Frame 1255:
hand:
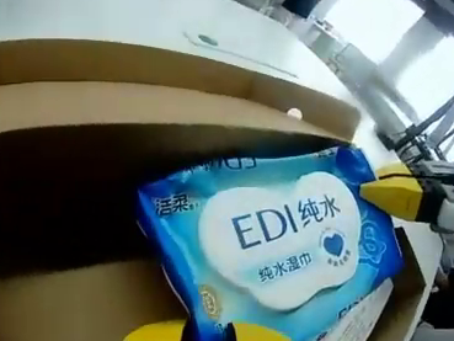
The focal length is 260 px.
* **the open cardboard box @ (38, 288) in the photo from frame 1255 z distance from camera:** 105 millimetres
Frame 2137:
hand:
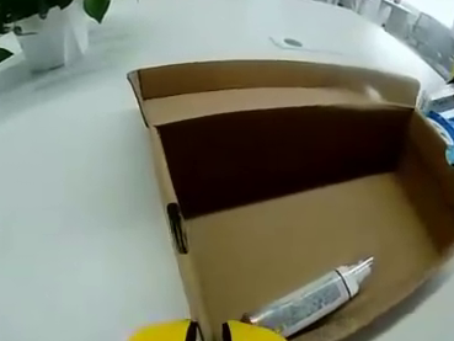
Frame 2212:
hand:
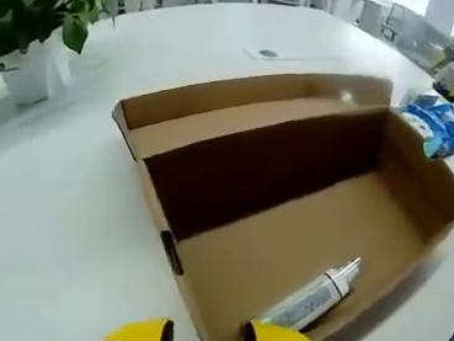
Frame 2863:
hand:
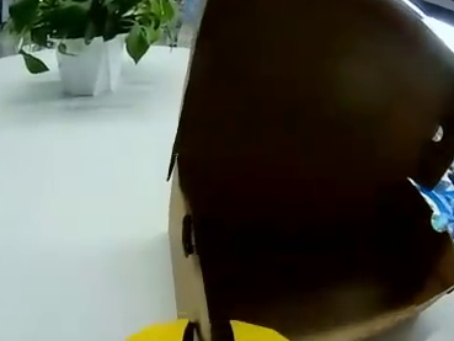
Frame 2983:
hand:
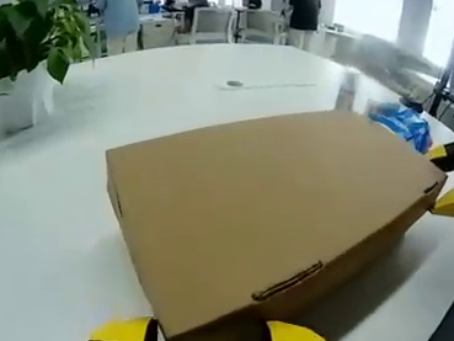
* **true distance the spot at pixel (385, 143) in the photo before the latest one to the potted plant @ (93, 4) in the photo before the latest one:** 447 millimetres
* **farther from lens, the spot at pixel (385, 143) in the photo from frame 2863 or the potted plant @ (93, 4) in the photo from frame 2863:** the potted plant @ (93, 4) in the photo from frame 2863
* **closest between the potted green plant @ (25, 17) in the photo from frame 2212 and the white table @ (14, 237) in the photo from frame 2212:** the white table
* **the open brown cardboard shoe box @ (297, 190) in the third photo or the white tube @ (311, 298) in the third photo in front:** the white tube
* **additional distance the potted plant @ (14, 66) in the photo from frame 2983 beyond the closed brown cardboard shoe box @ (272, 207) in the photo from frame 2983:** 166 millimetres
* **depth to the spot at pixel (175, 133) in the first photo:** 115 millimetres
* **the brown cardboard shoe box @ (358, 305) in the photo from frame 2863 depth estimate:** 213 millimetres
